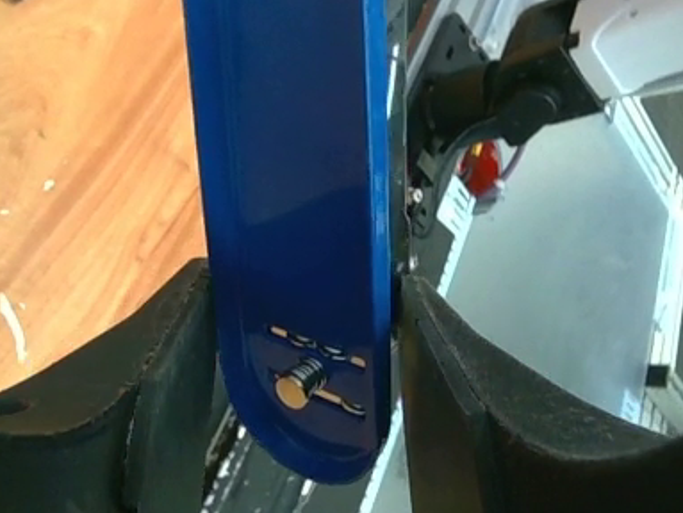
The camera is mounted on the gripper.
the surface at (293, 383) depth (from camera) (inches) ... 5.1
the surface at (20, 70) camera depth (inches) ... 13.2
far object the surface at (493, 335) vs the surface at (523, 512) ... surface at (493, 335)
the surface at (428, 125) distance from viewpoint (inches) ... 21.9
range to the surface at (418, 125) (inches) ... 21.8
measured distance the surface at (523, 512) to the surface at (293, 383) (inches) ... 2.9
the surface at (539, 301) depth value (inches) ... 27.2
